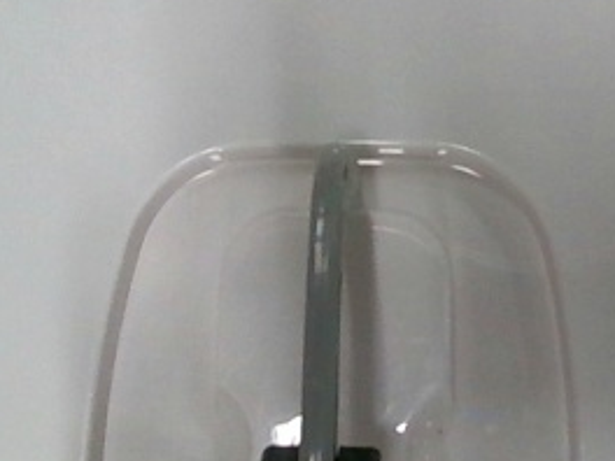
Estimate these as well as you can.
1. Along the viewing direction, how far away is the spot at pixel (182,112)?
It's roughly 20.7 cm from the lens.
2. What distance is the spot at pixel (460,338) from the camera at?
Its depth is about 19.2 cm.
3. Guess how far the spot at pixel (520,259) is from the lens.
The spot at pixel (520,259) sits about 19.4 cm away.
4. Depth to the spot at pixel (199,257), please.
I'd say 20.2 cm.
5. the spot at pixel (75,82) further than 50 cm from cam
no
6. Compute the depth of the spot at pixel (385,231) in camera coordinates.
The depth is 19.6 cm.
